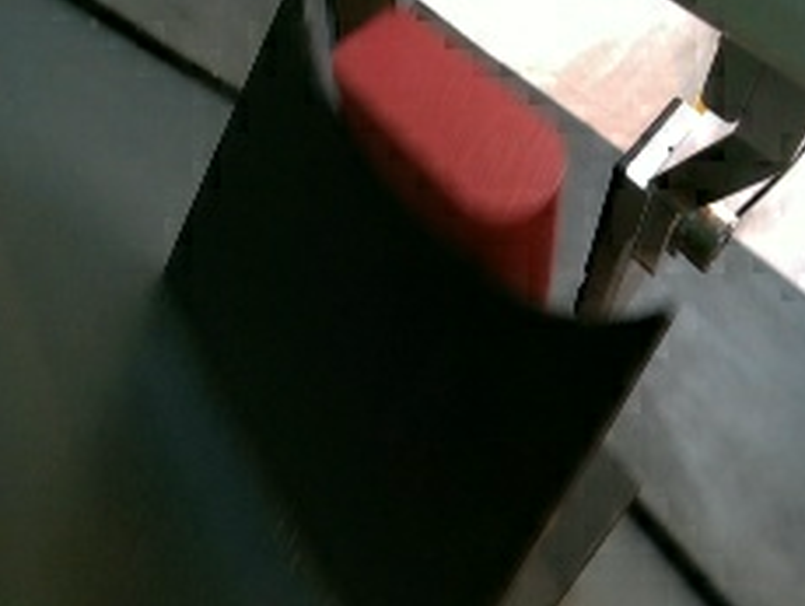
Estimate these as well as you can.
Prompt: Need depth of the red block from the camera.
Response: 11.7 centimeters.

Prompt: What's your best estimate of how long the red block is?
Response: 6.4 centimeters.

